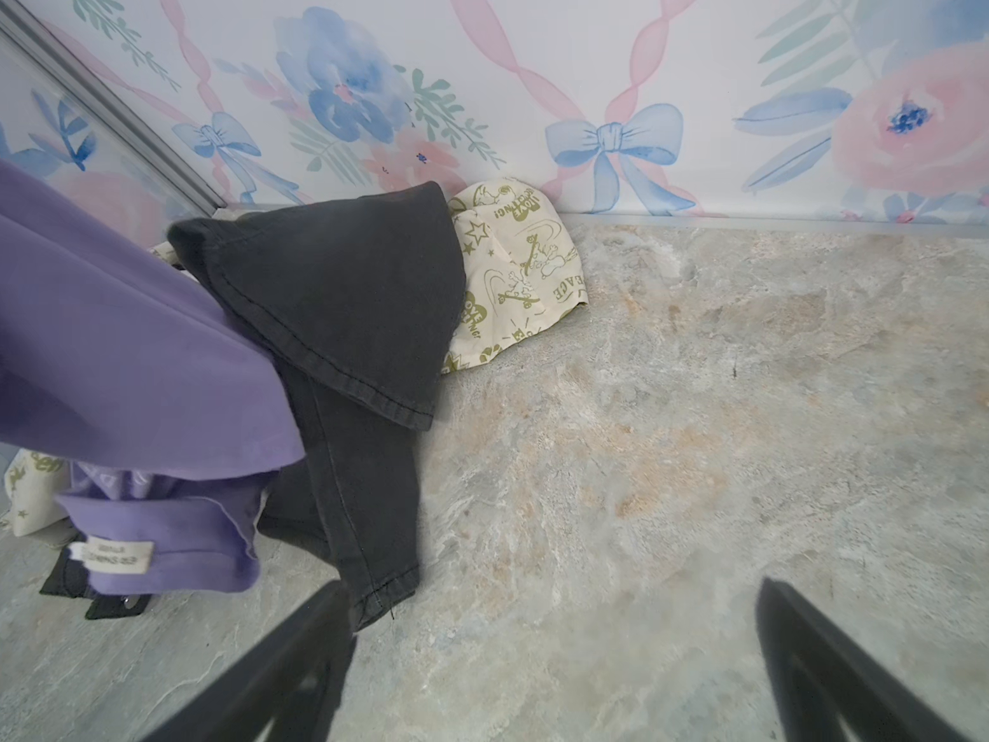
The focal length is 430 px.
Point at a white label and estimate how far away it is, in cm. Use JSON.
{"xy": [112, 552], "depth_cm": 27.5}
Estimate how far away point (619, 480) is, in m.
0.351
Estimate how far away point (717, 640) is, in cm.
28.8
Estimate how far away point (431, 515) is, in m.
0.373
